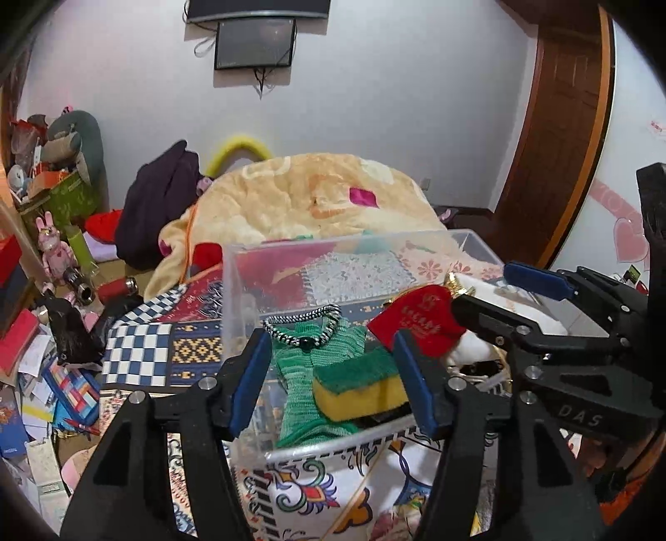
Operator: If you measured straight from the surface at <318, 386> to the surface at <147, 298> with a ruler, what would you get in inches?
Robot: approximately 17.7 in
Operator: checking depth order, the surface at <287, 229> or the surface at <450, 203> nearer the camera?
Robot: the surface at <287, 229>
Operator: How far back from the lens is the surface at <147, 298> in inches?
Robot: approximately 16.1 in
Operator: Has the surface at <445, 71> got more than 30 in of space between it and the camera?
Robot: yes
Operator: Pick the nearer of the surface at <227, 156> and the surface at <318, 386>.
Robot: the surface at <318, 386>
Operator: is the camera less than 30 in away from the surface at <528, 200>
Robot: no
